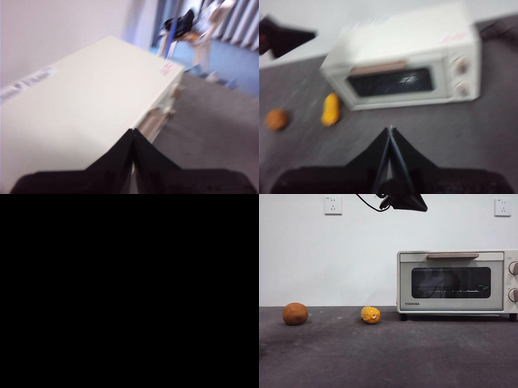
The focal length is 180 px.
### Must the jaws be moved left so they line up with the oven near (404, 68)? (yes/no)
no

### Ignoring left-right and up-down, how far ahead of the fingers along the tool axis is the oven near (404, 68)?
~10.7 in

